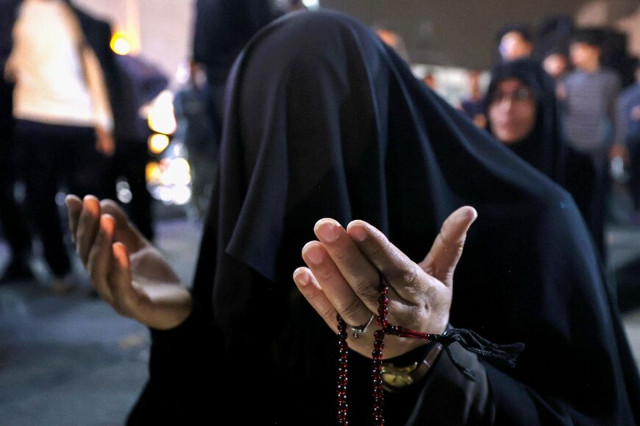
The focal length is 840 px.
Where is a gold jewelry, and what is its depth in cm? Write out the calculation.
Position in the image: (408, 371)
Endpoints: (382, 385), (441, 349)
Size in pixels = √((441 − 382)² + (385 − 349)²) = 69 px
Actual size ≈ 5.8 cm
Distance = focal length × actual size / size in pixels = 840 × 5.8 / 69 = 70.6 cm
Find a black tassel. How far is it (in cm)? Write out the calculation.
Position in the image: (478, 348)
Endpoints: (429, 337), (517, 357)
Size in pixels = √((517 − 429)² + (357 − 337)²) = 90 px
Actual size ≈ 7.2 cm
Distance = focal length × actual size / size in pixels = 840 × 7.2 / 90 = 67.2 cm
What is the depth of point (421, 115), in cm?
80.3
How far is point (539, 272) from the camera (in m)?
0.772
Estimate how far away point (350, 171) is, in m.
0.765
